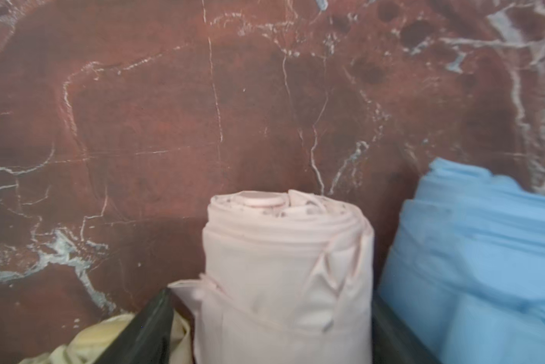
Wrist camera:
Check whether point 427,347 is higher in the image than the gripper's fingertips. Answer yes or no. No.
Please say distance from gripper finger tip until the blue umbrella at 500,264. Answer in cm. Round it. Around 7 cm.
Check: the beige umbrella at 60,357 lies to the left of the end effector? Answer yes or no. Yes.
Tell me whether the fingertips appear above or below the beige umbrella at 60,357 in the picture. Above.
